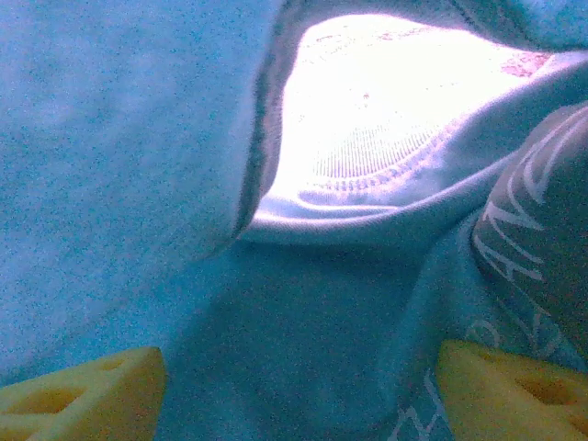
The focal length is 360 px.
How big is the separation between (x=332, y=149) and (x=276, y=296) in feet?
0.165

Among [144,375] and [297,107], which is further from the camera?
[297,107]

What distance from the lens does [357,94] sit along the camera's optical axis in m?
0.120

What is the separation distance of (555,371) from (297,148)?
8.9 cm

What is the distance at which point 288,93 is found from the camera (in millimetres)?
125

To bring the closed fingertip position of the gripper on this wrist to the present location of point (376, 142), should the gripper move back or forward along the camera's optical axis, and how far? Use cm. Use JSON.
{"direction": "forward", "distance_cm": 2.2}

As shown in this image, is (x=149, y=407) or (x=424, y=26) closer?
(x=149, y=407)

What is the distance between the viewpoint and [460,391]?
0.266 ft

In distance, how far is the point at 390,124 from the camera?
4.54 inches

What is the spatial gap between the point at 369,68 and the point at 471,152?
0.044m

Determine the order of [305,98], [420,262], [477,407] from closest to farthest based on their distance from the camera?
[477,407] < [420,262] < [305,98]

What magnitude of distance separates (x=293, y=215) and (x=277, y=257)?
1.4cm

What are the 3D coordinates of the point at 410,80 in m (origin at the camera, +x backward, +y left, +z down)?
(-0.117, -0.038, -0.046)

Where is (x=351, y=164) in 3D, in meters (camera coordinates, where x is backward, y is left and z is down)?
(-0.115, -0.018, -0.018)

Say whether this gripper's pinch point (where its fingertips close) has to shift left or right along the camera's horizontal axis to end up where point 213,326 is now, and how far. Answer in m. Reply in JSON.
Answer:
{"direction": "left", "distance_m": 0.025}

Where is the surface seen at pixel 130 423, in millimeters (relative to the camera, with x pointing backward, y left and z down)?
(-76, 36, 44)

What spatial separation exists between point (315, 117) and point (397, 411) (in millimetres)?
91

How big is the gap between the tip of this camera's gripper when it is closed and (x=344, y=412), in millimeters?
19

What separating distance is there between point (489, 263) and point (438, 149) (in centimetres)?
4.0

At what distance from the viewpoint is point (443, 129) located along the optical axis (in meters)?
0.112

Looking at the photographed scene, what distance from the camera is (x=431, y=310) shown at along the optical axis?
3.66 inches

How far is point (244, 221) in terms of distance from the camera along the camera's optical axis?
0.112 metres

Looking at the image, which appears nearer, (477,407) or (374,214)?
(477,407)

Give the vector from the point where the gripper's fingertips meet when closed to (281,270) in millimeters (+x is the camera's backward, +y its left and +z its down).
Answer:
(-13, 5, -21)

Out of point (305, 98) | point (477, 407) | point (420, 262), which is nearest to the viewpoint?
point (477, 407)

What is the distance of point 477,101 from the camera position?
111mm

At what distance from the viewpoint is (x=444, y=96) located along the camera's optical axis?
0.114 metres
